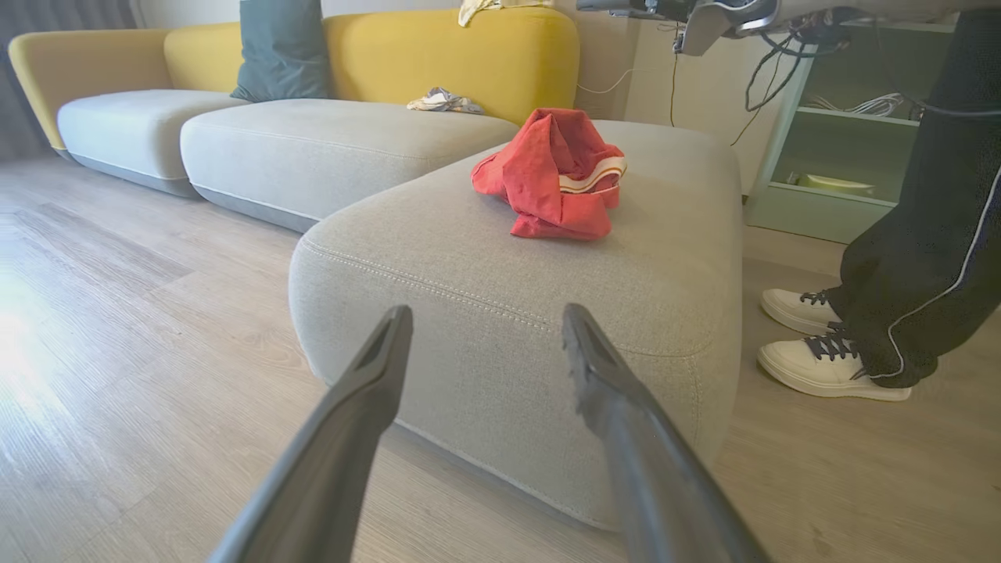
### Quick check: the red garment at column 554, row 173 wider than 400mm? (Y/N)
N

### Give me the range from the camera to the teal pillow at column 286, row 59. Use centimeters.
The camera is 142.8cm from the teal pillow at column 286, row 59.

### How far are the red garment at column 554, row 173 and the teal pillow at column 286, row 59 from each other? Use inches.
My estimate is 59.1in.

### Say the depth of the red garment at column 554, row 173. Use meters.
It's about 0.408m away.

